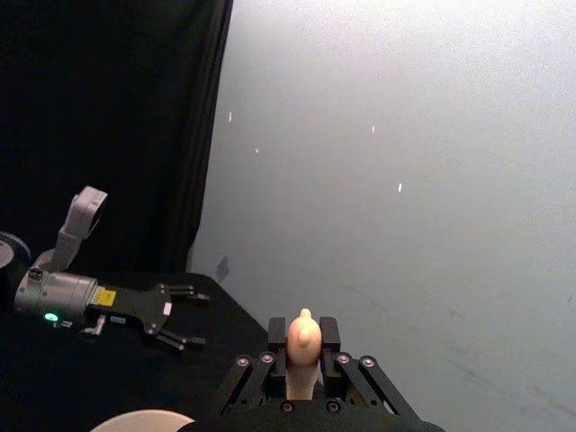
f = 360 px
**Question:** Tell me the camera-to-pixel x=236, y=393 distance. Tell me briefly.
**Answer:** Depth: 0.133 m.

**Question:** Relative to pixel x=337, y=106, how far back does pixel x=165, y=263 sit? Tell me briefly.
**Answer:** Pixel x=165, y=263 is 0.432 m farther back.

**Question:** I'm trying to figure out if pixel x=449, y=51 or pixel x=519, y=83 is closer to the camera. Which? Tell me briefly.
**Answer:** Should be pixel x=519, y=83.

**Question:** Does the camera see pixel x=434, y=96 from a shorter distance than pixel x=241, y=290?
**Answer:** yep

